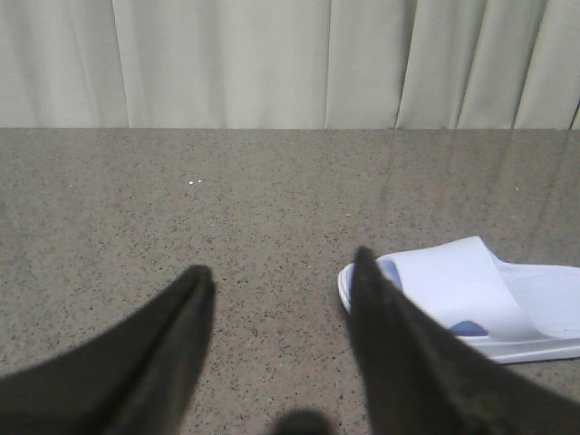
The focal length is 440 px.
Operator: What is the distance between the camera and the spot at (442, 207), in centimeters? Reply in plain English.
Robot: Roughly 52.8 cm.
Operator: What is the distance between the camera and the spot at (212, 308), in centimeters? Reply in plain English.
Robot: Roughly 11.1 cm.
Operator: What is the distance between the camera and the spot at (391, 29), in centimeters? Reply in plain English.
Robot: Roughly 64.7 cm.
